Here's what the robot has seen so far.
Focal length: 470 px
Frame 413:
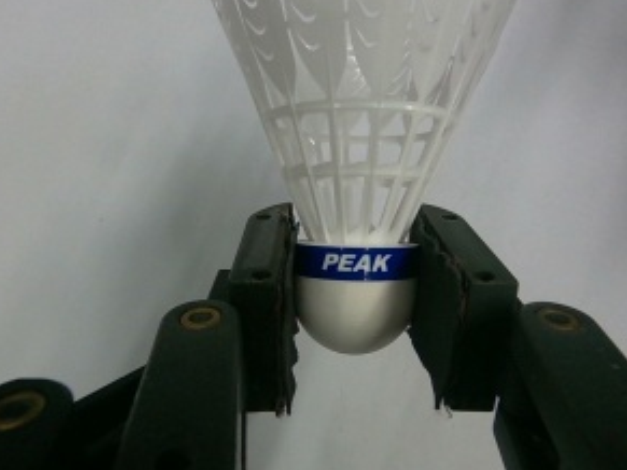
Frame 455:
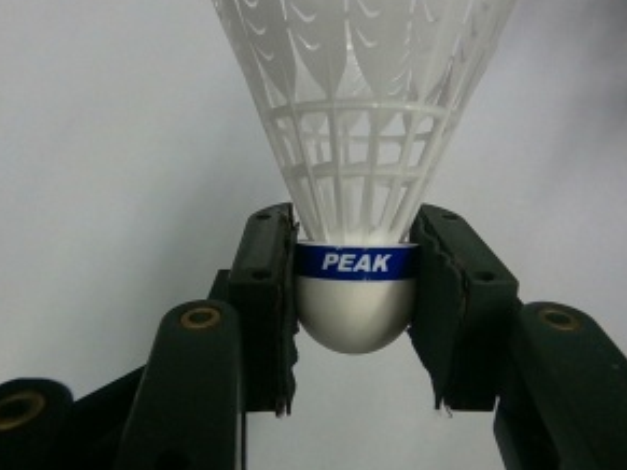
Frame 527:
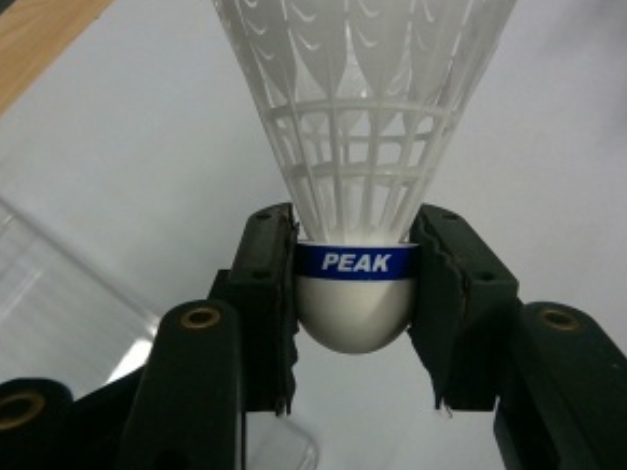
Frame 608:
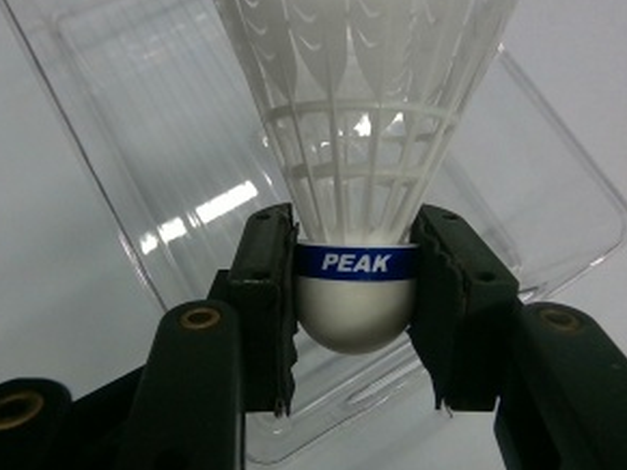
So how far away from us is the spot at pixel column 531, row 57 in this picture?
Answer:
about 0.270 m
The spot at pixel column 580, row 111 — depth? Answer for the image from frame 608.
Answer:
about 0.263 m
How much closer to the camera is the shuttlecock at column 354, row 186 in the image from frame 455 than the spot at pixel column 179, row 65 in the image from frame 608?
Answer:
0.182 m
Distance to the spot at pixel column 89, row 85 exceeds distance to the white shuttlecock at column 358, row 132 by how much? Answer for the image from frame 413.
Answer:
about 0.133 m
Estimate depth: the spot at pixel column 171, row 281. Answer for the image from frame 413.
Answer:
about 0.182 m
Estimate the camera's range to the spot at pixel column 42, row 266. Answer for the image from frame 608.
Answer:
about 0.225 m
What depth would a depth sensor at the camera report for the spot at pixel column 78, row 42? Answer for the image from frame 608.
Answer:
about 0.254 m
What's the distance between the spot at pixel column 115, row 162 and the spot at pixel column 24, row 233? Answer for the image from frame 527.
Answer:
about 0.075 m
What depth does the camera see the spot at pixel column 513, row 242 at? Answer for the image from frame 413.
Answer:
about 0.192 m
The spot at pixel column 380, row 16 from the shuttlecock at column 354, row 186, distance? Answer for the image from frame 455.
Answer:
about 0.024 m
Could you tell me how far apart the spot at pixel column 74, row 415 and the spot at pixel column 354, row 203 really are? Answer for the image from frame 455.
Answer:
about 0.049 m
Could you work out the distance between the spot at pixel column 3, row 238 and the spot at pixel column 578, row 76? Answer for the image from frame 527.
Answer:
about 0.417 m
